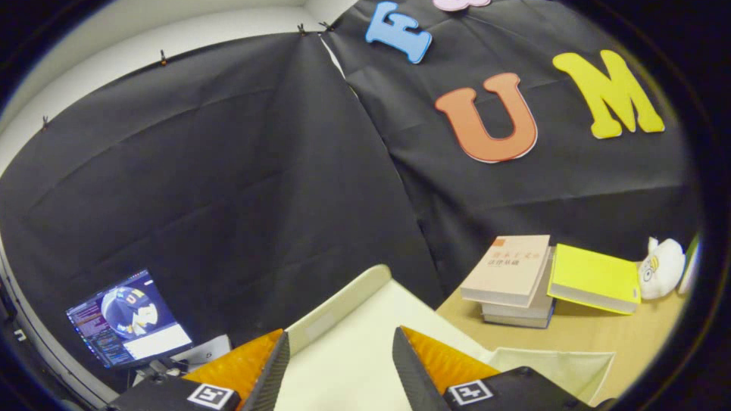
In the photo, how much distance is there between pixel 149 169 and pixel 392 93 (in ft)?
3.238

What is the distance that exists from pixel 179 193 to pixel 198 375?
80.8 centimetres

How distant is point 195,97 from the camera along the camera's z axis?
0.683 meters

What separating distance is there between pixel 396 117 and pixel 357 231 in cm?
56.1

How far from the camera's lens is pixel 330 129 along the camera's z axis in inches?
35.90

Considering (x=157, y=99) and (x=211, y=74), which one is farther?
(x=211, y=74)

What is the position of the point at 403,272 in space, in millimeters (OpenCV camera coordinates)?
(157, 307, 944)

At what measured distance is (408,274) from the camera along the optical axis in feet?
3.134

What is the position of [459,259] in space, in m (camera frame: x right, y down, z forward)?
(0.401, 0.252, 0.954)

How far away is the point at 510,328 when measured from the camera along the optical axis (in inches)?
16.22

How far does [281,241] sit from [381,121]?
2.322 ft

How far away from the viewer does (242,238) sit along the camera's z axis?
72.4 centimetres

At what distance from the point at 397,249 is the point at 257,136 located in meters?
0.724

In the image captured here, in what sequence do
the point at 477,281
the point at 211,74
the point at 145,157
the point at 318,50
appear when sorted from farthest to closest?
the point at 318,50 → the point at 211,74 → the point at 145,157 → the point at 477,281

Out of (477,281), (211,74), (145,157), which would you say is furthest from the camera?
(211,74)

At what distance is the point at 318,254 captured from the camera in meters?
0.817

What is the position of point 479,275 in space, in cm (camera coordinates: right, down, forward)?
(26.3, 17.3, 48.7)

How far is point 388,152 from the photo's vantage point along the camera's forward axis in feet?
3.381

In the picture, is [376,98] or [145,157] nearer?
[145,157]

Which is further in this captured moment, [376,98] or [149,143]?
[376,98]

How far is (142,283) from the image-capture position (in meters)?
0.451

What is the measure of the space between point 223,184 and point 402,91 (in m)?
0.786

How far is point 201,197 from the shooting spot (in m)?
0.676
